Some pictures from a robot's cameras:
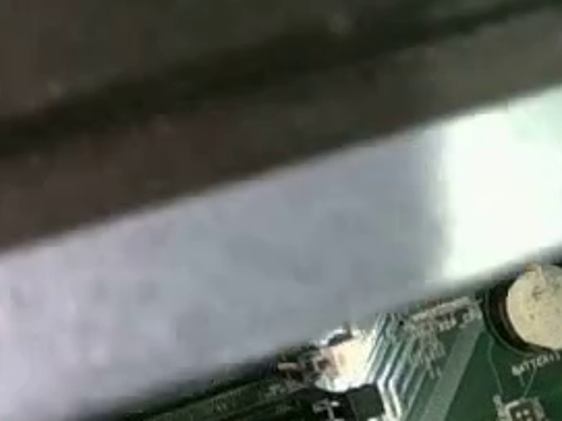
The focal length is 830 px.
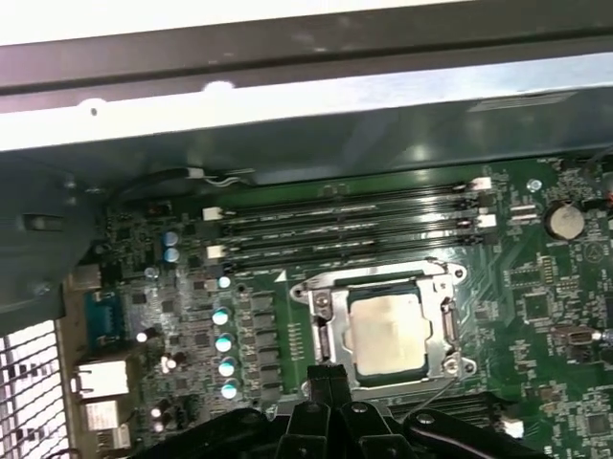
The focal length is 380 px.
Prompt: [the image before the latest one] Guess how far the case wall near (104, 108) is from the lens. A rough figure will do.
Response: That's 3 cm.

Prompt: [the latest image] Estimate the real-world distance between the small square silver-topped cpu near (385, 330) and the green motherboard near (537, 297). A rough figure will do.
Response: approx 10 cm

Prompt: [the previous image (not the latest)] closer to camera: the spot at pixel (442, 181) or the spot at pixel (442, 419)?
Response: The closer one is the spot at pixel (442, 181).

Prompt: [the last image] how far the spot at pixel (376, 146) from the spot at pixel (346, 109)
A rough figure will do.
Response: About 9 cm, straight-line.

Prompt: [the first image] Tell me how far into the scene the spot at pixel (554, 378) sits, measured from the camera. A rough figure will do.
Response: Roughly 21 cm.

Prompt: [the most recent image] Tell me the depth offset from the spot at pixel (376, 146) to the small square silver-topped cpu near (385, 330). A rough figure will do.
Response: Around 5 cm, I think.

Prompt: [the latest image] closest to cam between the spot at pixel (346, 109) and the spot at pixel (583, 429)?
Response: The nearer one is the spot at pixel (346, 109).

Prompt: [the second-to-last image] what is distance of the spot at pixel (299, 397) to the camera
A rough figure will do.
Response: 18 cm or so.

